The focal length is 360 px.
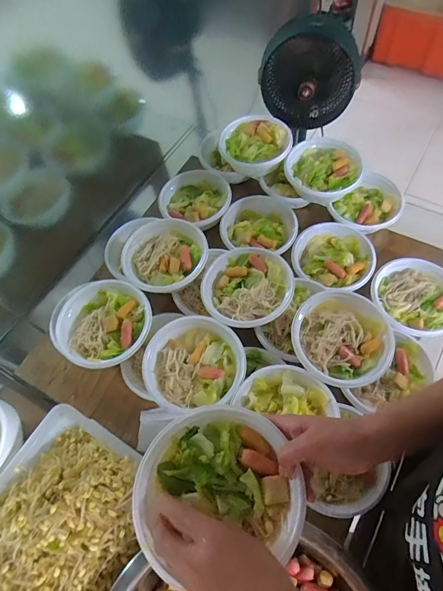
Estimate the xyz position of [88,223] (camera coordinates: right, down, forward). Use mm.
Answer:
(-337, -182, 934)

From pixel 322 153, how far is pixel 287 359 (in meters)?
0.438

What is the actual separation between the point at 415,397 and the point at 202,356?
1.095 ft

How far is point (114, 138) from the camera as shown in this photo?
89.6 centimetres

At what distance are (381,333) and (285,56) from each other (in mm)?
641

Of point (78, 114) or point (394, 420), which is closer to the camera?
point (394, 420)

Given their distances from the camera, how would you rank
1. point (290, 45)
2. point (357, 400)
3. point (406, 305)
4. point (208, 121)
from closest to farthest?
point (357, 400) < point (406, 305) < point (290, 45) < point (208, 121)

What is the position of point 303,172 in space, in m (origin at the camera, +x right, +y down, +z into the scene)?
(0.176, -0.259, 0.762)

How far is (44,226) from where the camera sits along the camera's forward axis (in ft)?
2.822

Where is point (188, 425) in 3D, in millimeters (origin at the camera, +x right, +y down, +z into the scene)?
(-35, 139, 379)

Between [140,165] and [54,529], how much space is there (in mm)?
799

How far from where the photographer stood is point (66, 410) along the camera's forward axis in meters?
0.595

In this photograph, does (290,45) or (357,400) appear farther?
(290,45)

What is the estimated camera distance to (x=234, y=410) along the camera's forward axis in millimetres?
376

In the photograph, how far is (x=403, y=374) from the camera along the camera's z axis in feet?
1.972

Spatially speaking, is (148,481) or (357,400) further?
(357,400)

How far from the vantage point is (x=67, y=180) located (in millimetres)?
898

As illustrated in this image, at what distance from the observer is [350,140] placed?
179.6cm

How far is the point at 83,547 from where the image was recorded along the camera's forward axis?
1.550ft

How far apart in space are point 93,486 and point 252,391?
267mm

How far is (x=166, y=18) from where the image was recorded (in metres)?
0.877

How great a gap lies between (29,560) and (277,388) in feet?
1.349

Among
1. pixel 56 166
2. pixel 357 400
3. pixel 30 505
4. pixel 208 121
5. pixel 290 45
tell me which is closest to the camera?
pixel 30 505
